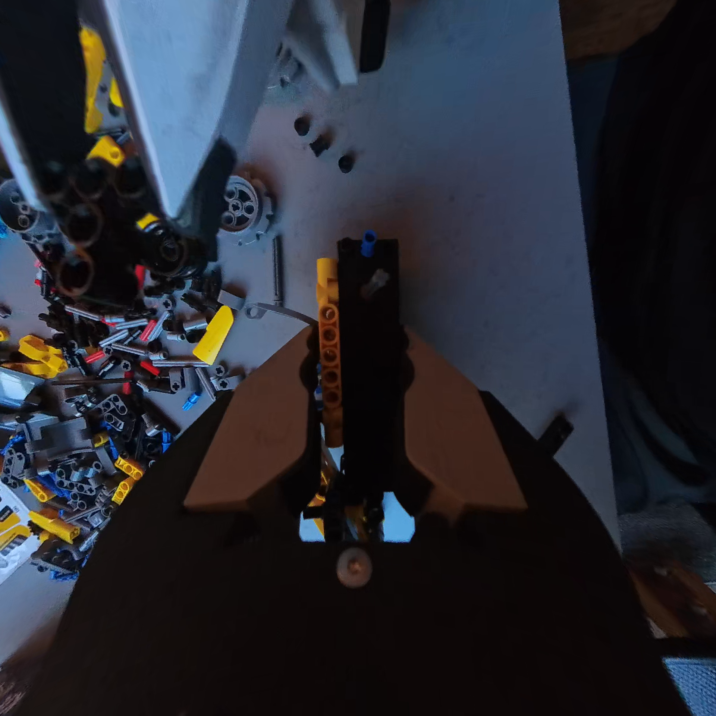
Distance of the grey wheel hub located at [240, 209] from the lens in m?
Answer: ~0.169 meters
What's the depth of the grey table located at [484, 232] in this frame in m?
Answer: ~0.166 meters
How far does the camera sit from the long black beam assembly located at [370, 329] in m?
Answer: ~0.122 meters
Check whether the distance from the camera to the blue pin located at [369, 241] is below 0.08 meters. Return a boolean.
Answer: False
